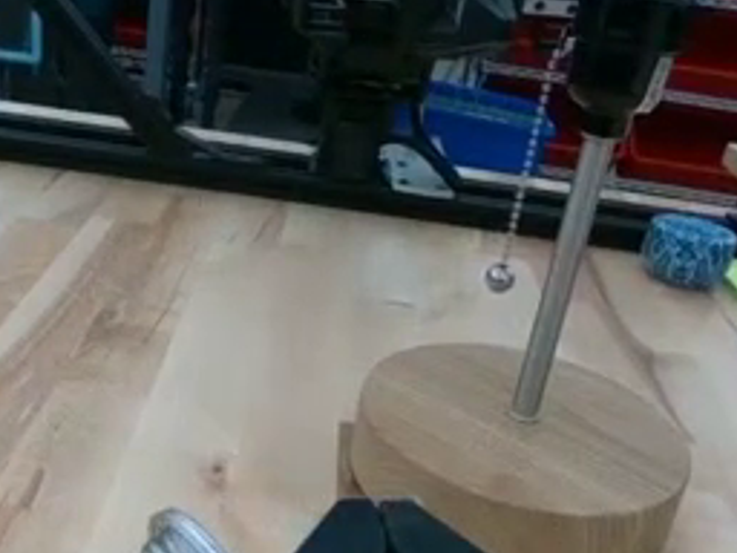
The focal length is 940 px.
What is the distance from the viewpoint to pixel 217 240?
0.62 metres

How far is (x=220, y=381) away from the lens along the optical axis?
1.466 feet

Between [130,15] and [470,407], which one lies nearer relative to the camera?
[470,407]

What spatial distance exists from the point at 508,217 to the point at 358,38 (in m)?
0.18

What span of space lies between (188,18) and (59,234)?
2555 millimetres

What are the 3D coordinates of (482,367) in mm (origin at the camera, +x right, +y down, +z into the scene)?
(51, 43, 433)

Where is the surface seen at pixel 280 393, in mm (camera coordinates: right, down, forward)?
(-43, 57, 445)

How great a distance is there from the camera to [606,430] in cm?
39.6

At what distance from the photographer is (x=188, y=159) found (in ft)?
2.37

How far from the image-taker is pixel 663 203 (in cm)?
83.0

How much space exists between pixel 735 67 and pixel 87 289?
3.31m

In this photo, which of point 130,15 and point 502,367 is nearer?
point 502,367

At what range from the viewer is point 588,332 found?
0.58 meters

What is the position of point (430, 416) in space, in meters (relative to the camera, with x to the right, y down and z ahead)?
(0.024, 0.058, 0.380)

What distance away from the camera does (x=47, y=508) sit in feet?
1.09

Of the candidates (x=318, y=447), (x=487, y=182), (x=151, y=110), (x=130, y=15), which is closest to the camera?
(x=318, y=447)

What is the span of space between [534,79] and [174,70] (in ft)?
4.17

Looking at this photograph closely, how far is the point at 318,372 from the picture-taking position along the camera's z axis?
47.1 cm

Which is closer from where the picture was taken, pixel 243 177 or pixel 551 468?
pixel 551 468

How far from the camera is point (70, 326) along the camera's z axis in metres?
0.47

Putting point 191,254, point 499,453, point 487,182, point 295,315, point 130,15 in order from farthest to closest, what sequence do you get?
point 130,15
point 487,182
point 191,254
point 295,315
point 499,453

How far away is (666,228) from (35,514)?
0.51 m

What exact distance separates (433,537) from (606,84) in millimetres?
265
